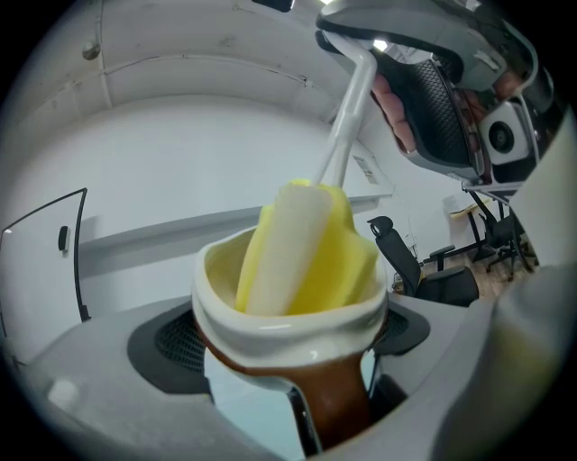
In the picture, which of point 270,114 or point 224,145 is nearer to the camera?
point 224,145

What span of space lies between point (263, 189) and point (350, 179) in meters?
1.35

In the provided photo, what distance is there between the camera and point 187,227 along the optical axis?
835 mm

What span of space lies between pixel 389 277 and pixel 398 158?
2.47m

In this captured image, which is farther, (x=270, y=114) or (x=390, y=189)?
(x=390, y=189)

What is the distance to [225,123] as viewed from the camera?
1165 millimetres

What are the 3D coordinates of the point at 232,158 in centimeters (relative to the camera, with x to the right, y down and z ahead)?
(-49.9, -60.2, 104.2)

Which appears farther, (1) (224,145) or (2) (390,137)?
(2) (390,137)

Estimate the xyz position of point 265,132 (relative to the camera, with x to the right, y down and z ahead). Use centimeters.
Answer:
(-28.7, -110.5, 137.7)

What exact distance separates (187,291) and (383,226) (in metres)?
1.66

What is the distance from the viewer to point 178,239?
81.0cm

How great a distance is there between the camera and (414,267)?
1.02 metres

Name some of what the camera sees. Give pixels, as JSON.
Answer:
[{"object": "cup", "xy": [288, 320]}, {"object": "brush", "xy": [304, 248]}]

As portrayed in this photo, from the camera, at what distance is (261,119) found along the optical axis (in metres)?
1.46

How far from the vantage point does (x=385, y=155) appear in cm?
249.9

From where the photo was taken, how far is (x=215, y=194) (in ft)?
2.86

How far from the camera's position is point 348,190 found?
1653mm

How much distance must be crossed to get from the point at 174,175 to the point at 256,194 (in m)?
0.64
